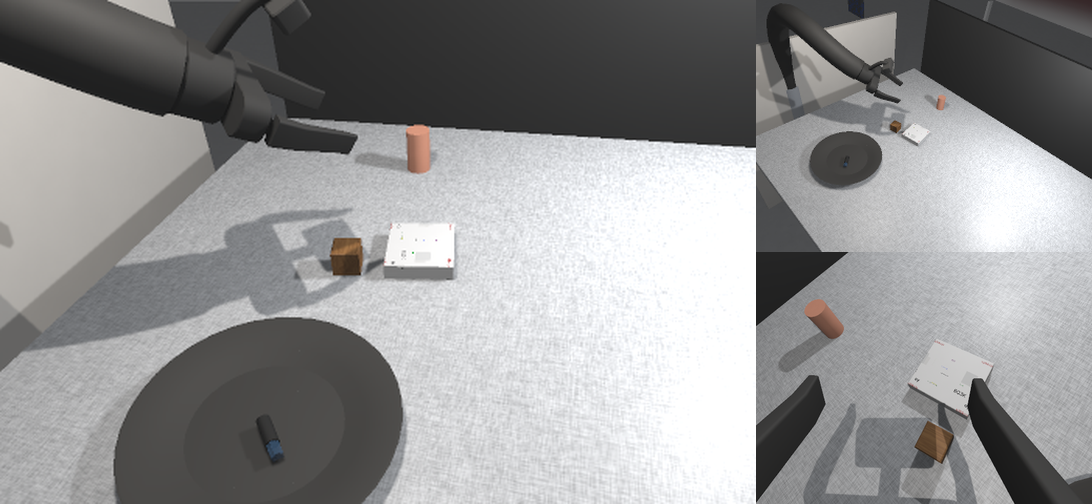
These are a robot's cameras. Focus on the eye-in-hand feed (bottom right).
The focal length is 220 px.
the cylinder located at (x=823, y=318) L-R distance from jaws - Left: 14.1 centimetres
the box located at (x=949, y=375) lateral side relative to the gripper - Right
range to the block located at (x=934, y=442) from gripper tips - 16.3 centimetres
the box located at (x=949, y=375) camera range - 31.9 centimetres
